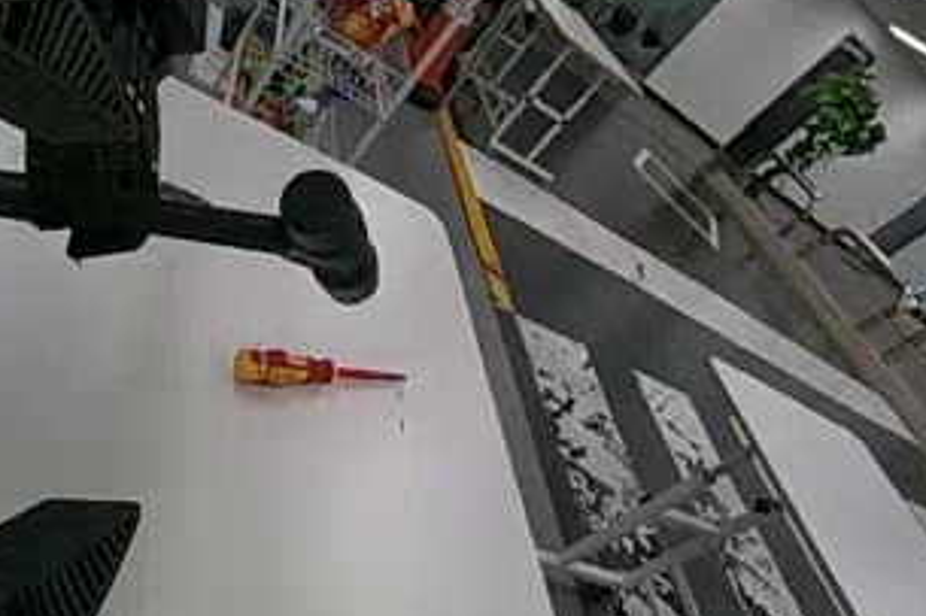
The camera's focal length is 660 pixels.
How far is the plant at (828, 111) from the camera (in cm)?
705.2
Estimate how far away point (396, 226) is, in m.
0.89
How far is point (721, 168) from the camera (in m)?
7.29
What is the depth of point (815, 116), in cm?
681.8
